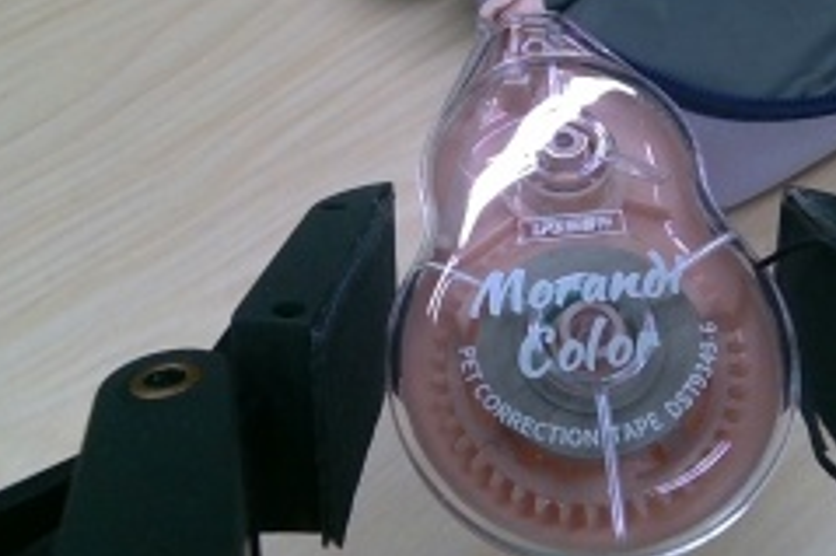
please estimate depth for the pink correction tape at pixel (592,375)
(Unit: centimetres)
7.8 centimetres
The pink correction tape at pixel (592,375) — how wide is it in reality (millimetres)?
42 millimetres
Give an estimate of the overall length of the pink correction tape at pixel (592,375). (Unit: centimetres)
6.2 centimetres
